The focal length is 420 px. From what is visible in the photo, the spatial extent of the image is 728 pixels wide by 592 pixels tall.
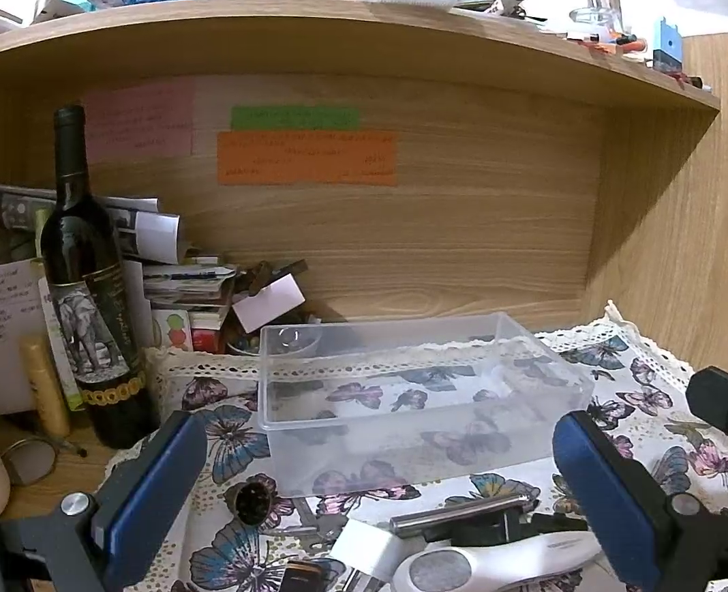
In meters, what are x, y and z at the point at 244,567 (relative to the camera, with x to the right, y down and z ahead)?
(-0.078, 0.172, 0.219)

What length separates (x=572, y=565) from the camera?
0.654ft

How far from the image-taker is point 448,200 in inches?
20.12

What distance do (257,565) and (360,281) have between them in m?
0.361

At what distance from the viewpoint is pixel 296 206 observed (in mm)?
476

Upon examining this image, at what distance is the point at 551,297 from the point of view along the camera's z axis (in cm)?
59.0

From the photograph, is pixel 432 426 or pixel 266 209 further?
pixel 266 209

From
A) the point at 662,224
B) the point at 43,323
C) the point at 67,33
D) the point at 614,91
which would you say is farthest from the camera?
the point at 662,224

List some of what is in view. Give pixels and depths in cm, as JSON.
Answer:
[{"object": "shelf", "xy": [313, 39], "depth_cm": 28.2}]

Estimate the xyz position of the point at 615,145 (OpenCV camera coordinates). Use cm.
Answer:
(35.5, -21.5, 49.1)

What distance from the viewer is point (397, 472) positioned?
29.0cm

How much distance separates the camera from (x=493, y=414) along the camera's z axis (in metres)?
0.287

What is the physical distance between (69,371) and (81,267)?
0.122 metres

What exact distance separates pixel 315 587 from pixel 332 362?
0.257m

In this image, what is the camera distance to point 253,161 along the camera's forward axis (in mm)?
449

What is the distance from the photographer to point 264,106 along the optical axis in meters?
0.428

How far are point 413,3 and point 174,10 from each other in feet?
0.510

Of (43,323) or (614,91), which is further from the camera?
(614,91)
